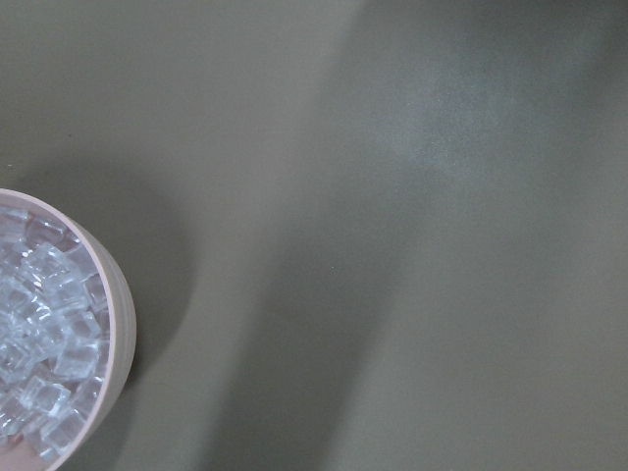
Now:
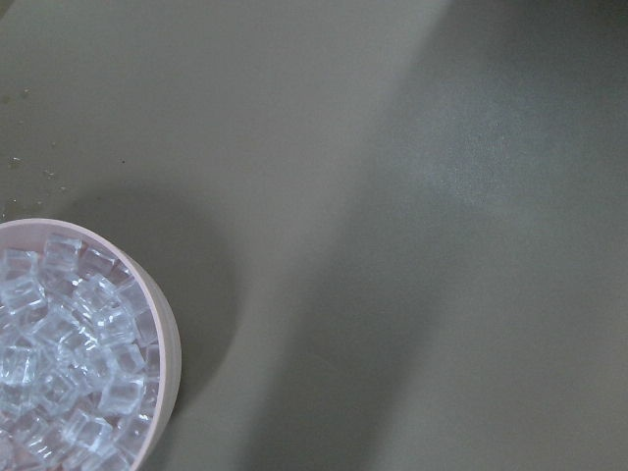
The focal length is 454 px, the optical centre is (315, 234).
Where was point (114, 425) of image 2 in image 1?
[72, 390]
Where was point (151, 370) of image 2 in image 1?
[105, 334]
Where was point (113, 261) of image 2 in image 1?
[62, 230]
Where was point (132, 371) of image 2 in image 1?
[88, 336]
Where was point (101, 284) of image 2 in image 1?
[51, 253]
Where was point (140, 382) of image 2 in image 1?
[95, 345]
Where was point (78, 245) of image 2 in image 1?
[25, 216]
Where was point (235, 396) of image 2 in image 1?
[193, 358]
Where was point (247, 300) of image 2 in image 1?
[201, 265]
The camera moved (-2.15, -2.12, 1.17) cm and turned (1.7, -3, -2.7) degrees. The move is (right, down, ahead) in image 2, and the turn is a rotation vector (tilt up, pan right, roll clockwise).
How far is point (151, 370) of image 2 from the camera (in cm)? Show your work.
Same point in image 1: (105, 334)
Lens distortion: small
Without the rotation = (105, 334) rotated by (-1.7, 3, 2.7) degrees = (127, 336)
Disparity in y = 336 - 370 = -34 px
Pixels from centre = 336 - 234 = 102 px
Depth = (focal length * move down - pixels from centre * move ahead) / disparity = (454 * (-2.12) - 102 * 1.17) / (-34) = (-962.48 - 119.34) / (-34) = -1081.82 / (-34) = 31.8 cm
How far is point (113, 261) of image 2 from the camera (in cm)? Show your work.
Same point in image 1: (62, 230)
Lens distortion: small
Without the rotation = (62, 230) rotated by (-1.7, 3, 2.7) degrees = (92, 232)
Disparity in y = 232 - 261 = -29 px
Pixels from centre = 232 - 234 = -2 px
Depth = (focal length * move down - pixels from centre * move ahead) / disparity = (454 * (-2.12) - (-2) * 1.17) / (-29) = (-962.48 - (-2.34)) / (-29) = -960.14 / (-29) = 33.1 cm
